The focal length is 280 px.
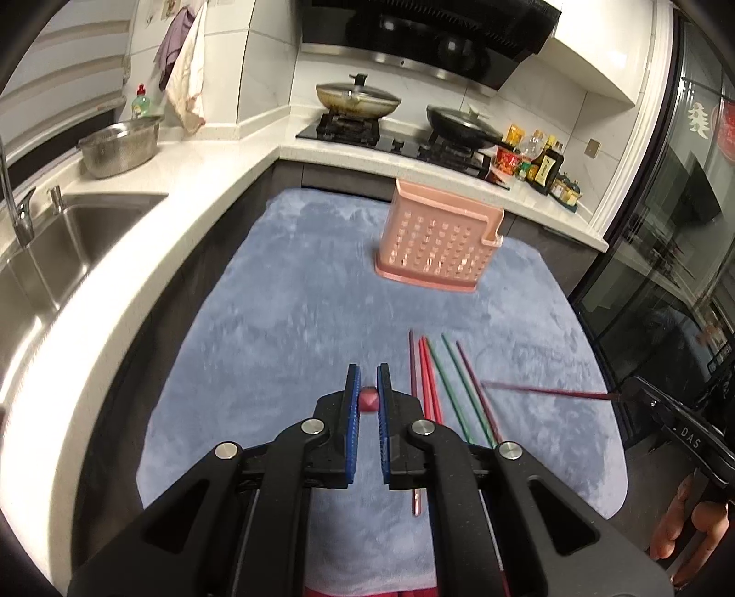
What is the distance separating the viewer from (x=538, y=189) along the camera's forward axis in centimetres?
103.9

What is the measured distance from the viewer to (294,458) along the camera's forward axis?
0.060 m

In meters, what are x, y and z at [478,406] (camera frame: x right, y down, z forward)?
(0.140, 0.137, 0.322)

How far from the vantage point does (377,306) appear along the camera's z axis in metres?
0.408

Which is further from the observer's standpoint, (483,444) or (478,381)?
(478,381)

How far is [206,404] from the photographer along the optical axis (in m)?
0.254

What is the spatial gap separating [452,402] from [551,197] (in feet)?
4.046

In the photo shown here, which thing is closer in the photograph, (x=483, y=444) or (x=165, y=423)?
(x=165, y=423)

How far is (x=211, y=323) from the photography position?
325 mm

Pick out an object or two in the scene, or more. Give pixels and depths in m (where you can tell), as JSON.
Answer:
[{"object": "white tabletop", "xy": [215, 183], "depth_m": 0.463}, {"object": "steel sink", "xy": [69, 239]}]

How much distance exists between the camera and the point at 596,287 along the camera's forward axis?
3.283 ft

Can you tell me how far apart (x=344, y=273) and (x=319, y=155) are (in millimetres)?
468

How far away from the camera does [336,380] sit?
0.312m

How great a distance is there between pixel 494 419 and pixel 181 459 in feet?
1.195

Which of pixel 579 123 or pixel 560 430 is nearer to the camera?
pixel 560 430

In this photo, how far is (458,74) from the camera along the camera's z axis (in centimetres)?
88.3

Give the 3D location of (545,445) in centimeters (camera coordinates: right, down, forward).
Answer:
(24.0, 19.9, 29.0)

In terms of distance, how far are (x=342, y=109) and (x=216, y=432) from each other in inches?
38.31
